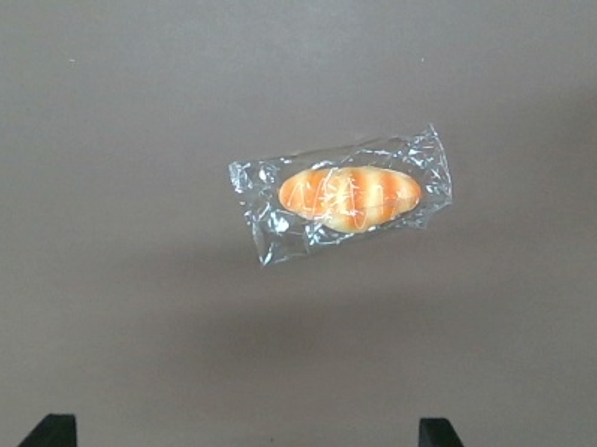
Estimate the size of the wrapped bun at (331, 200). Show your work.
True size: about 13.0 cm
Opposite edges: (282, 203), (421, 197)
Apparent size = sqrt((421 - 282)^2 + (203 - 197)^2) = 139 px
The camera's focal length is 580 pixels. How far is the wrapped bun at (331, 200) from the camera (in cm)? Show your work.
Distance = focal length * true size / apparent size = 580 * 13.0 / 139 = 54.2 cm
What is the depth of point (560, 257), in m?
0.561
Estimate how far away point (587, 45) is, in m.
0.529
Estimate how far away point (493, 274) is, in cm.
56.3
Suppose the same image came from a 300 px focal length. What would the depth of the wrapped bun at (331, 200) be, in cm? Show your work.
Distance = focal length * true size / apparent size = 300 * 13.0 / 139 = 28.1 cm
